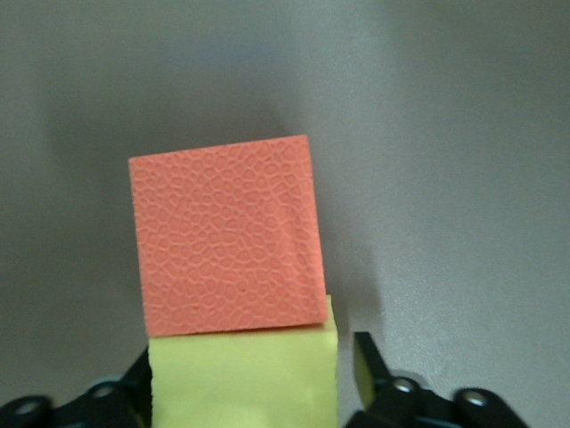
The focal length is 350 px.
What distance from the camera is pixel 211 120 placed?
172 millimetres

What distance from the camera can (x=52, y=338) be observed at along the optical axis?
0.172 metres

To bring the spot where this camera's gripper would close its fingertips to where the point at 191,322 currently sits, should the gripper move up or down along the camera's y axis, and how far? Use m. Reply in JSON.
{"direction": "up", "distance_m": 0.026}

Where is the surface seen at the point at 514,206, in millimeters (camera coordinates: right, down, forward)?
(108, -4, 163)

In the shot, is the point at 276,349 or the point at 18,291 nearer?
the point at 276,349

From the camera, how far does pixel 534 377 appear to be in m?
0.160

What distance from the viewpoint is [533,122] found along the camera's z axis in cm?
16.4

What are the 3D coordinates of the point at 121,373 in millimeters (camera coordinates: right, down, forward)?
(-82, 78, 170)

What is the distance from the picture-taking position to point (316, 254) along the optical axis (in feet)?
0.350

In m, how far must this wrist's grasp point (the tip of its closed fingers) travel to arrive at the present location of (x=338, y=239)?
0.060

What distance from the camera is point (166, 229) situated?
110mm

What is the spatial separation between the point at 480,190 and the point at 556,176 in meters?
0.036

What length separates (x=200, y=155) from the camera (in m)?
0.109

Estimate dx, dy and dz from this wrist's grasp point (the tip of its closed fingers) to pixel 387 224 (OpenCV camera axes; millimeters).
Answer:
(59, -55, 2)

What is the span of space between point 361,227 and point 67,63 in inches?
6.80

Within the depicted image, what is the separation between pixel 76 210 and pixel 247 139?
0.310ft

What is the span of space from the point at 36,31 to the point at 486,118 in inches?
9.16

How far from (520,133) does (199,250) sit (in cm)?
15.8

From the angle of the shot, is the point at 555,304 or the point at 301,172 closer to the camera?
the point at 301,172

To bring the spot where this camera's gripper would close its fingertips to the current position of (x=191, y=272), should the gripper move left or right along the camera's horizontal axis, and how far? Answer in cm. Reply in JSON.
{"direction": "left", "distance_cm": 1.9}

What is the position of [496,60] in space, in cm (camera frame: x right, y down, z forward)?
(10.2, -7.5, 16.5)

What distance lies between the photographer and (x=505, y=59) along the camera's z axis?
0.165 metres

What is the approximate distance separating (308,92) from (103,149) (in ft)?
0.353

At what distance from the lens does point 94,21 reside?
0.177 metres

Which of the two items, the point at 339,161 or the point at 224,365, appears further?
the point at 339,161
